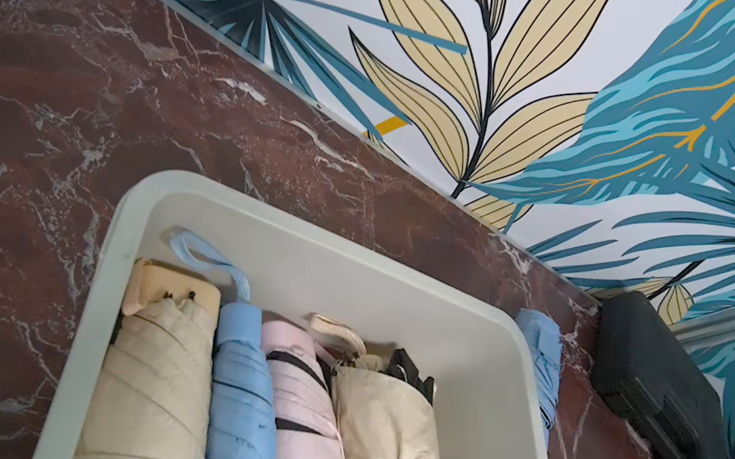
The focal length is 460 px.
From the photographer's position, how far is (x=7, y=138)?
31.1 cm

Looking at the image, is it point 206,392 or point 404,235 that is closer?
point 206,392

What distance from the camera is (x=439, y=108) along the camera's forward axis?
575mm

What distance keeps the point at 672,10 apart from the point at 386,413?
17.95 inches

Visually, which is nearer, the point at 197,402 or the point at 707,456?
the point at 197,402

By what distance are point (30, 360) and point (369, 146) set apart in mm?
414

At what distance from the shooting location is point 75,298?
298mm

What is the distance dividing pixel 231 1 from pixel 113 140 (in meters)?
0.216

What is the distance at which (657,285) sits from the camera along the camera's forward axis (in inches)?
31.52

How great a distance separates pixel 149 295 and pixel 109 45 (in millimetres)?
269

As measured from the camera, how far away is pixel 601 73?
0.529 metres

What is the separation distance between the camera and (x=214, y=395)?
0.245 m

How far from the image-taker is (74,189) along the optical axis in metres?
0.327

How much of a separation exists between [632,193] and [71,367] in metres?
0.688

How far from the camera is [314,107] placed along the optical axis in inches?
22.14

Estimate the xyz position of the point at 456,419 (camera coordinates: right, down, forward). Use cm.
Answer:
(6.8, 14.1, 36.1)

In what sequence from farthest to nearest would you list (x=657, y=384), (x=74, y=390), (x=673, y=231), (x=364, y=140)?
(x=673, y=231) → (x=657, y=384) → (x=364, y=140) → (x=74, y=390)

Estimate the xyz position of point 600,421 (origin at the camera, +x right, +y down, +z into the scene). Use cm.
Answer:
(31.9, 25.1, 65.1)

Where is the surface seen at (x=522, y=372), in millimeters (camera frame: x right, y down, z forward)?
(109, 97, 334)

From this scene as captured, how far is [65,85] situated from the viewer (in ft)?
1.167

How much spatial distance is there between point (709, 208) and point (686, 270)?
14.1 cm

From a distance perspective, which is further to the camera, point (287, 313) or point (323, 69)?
point (323, 69)

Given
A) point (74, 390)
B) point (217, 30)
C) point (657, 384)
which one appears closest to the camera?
point (74, 390)
